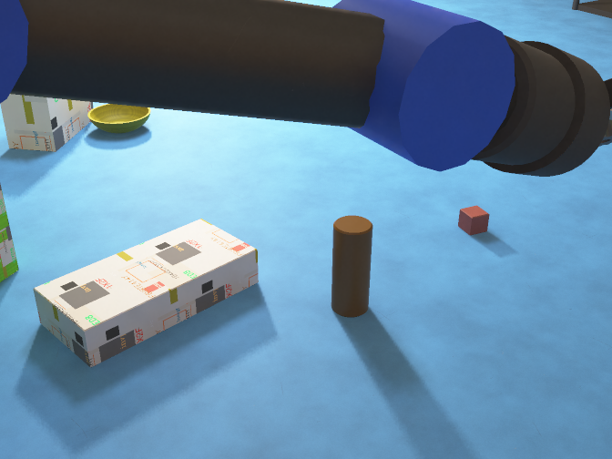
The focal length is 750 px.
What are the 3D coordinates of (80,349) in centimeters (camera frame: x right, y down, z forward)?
(-18.3, 9.7, 60.8)

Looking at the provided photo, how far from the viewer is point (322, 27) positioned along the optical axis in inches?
13.26

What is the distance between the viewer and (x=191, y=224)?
0.739 metres

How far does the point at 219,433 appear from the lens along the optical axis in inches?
21.40

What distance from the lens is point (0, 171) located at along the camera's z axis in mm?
935

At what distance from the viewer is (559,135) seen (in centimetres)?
45.3

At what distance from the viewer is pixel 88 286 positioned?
0.643 meters

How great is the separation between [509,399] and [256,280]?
259 millimetres

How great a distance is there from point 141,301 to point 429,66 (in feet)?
1.221

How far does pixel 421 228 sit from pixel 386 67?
487mm

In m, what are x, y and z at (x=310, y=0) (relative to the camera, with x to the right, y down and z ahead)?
(0.010, -0.544, 1.783)

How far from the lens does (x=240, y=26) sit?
0.323m

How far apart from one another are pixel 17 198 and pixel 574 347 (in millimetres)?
625

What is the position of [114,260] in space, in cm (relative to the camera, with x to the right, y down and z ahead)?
(-17.4, 2.8, 67.9)

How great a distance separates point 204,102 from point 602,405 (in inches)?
16.04

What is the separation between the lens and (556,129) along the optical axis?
1.462ft

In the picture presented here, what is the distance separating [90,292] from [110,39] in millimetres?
369

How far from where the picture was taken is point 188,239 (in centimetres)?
71.4
